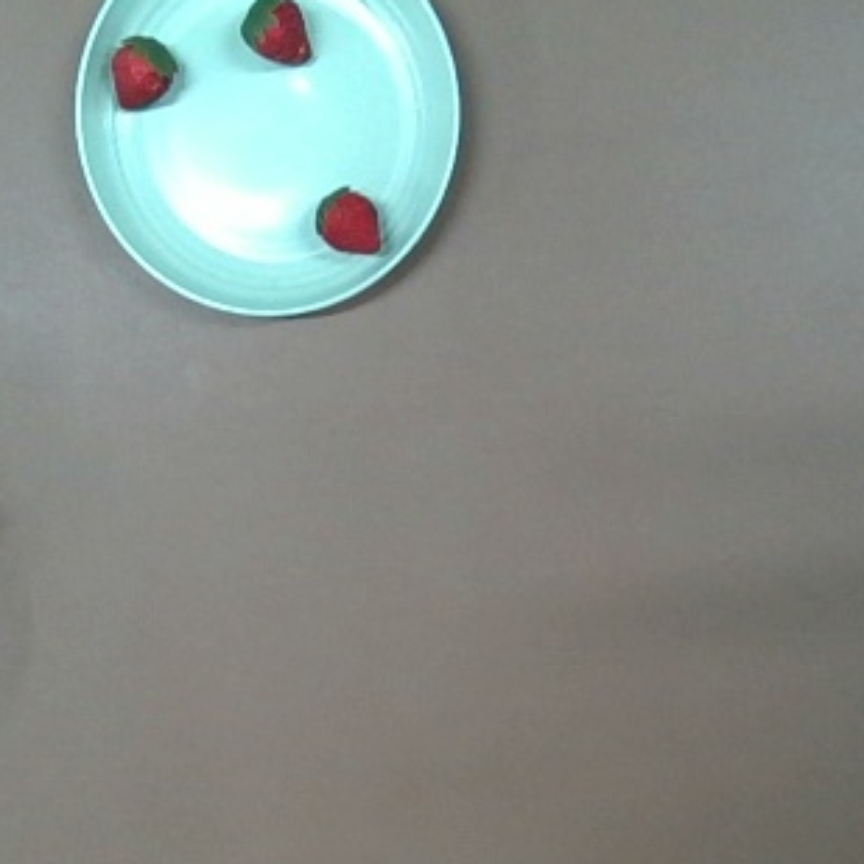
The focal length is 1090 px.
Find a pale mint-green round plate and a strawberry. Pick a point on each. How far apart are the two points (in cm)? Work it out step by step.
Pale mint-green round plate: at (208, 180), depth ≈ 58.0 cm
Strawberry: at (275, 32), depth ≈ 54.1 cm
Difference in the image plane ≈ 7.2 cm
Depth difference = 58.0 - 54.1 = 3.9 cm
Distance = sqrt(difference in the image plane^2 + depth difference^2) = sqrt(7.2^2 + 3.9^2) = 8.2 cm
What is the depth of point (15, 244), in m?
0.60
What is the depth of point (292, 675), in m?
0.64
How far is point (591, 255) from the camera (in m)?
0.58
